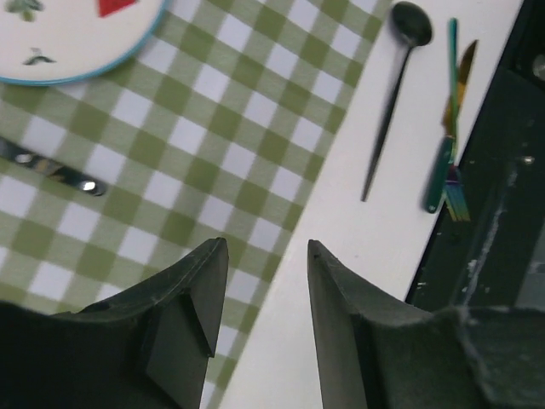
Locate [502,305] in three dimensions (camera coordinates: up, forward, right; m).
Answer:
(-0.112, 0.376, 0.259)

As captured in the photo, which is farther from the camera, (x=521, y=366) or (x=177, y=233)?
(x=177, y=233)

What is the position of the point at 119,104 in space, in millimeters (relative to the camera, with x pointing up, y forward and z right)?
(83, 265, -125)

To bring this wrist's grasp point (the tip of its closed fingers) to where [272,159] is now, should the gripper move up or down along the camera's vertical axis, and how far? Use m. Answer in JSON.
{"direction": "up", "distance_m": 0.059}

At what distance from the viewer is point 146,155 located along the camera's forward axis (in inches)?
10.72

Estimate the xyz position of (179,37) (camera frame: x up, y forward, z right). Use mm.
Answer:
(141, 276, -81)

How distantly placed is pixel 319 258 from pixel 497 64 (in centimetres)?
38.5

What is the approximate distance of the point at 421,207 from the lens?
345 mm

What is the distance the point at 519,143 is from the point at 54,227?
1.555 feet

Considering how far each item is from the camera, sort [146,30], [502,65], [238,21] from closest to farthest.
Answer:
[146,30] → [238,21] → [502,65]

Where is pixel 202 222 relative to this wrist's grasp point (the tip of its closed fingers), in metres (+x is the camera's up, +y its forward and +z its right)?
(0.003, 0.137, -0.059)

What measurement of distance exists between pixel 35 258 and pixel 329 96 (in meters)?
0.281

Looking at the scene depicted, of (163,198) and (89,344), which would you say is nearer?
(89,344)

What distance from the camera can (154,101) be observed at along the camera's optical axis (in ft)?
0.893

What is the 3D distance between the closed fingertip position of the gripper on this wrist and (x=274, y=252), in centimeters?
15.7

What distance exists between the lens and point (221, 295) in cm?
13.2

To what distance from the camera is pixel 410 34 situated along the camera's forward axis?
31.8 cm

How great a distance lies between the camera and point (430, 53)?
1.122 ft

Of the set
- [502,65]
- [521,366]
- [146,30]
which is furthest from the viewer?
[502,65]

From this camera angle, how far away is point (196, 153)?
0.283 meters

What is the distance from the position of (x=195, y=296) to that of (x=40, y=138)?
0.238 m

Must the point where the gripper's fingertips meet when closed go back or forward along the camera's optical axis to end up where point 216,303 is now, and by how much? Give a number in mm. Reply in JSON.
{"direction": "back", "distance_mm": 29}

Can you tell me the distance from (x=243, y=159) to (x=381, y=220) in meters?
0.151

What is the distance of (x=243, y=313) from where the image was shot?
299mm

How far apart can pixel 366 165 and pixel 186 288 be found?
0.271m

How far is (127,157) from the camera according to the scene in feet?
0.880
